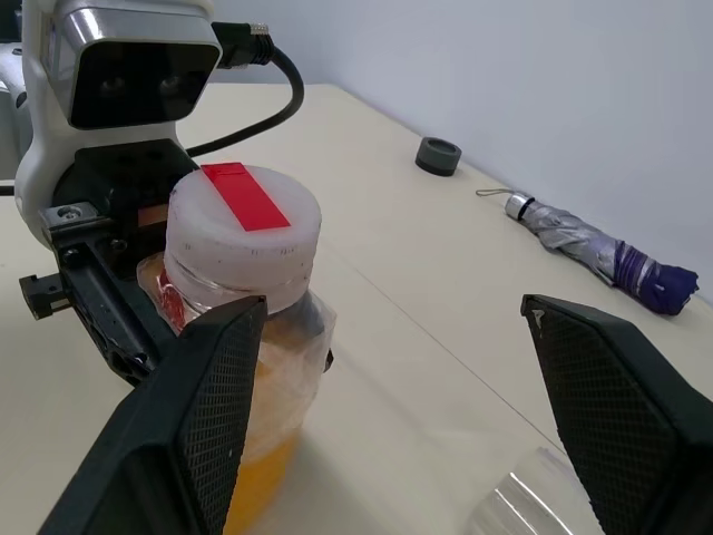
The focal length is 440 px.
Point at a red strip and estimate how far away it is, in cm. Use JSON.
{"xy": [238, 188], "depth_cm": 12.3}
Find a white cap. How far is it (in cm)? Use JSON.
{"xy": [218, 262], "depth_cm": 11.0}
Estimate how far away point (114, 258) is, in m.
0.141
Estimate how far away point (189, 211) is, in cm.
11.1
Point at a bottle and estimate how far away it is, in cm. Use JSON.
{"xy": [243, 223], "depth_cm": 11.2}
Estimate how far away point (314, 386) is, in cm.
15.6
